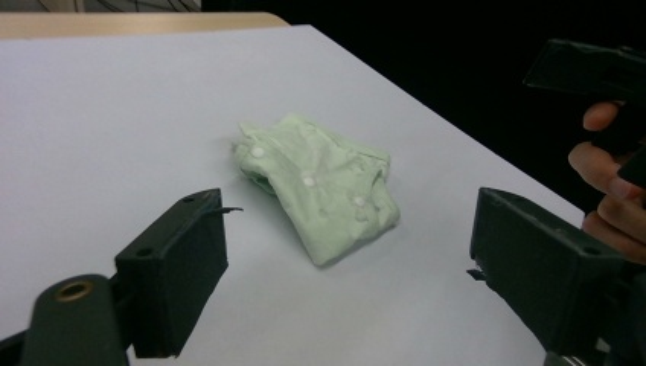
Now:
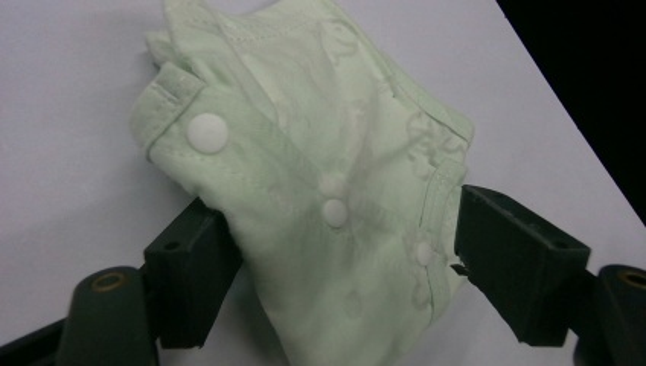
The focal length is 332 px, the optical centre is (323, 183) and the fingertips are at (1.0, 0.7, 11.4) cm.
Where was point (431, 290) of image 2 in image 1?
[366, 216]
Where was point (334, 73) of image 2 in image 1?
[305, 140]
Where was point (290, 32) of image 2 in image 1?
[284, 129]
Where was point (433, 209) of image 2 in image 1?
[364, 186]
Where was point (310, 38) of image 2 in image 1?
[293, 130]
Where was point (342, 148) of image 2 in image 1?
[310, 162]
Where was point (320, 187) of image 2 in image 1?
[302, 173]
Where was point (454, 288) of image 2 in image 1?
[384, 221]
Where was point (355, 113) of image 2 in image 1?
[316, 151]
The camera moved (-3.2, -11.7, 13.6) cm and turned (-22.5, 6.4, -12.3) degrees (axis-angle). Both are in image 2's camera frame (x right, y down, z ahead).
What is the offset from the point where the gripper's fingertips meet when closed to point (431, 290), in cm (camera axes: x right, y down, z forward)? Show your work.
Match in image 1: (366, 216)
Lens distortion: small
Without the rotation = (366, 216) rotated by (22.5, -6.4, 12.3) degrees = (336, 89)
Disparity in y = 89 - 290 = -201 px
Pixels from centre = 89 - 183 = -94 px
Depth = (focal length · move down - pixels from centre · move ahead) / disparity = (332 · (-11.7) - (-94) · 13.6) / (-201) = (-3884.4 - (-1278.4)) / (-201) = -2606 / (-201) = 13.0 cm
Right of the camera = (x - centre x) · depth / focal length = (431 - 323) · 13.0 / 332 = 4.2 cm
Down from the camera = (y - centre y) · depth / focal length = (290 - 183) · 13.0 / 332 = 4.2 cm
Offset = (right, down, depth) - fingertips = (4.2, 4.2, 13.0) - (1.0, 0.7, 11.4) = (3.2, 3.5, 1.6) cm
Between the fingers? no
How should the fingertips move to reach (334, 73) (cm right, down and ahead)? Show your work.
Match in image 1: (305, 140)
Lens distortion: small
Without the rotation = (305, 140) rotated by (22.5, -6.4, 12.3) degrees = (289, -16)
Disparity in y = -16 - 73 = -89 px
Pixels from centre = -16 - 183 = -199 px
Depth = (focal length · move down - pixels from centre · move ahead) / disparity = (332 · (-11.7) - (-199) · 13.6) / (-89) = (-3884.4 - (-2706.4)) / (-89) = -1178 / (-89) = 13.2 cm
Right of the camera = (x - centre x) · depth / focal length = (334 - 323) · 13.2 / 332 = 0.4 cm
Down from the camera = (y - centre y) · depth / focal length = (73 - 183) · 13.2 / 332 = -4.4 cm
Offset = (right, down, depth) - fingertips = (0.4, -4.4, 13.2) - (1.0, 0.7, 11.4) = (-0.6, -5.1, 1.8) cm
Between the fingers? no
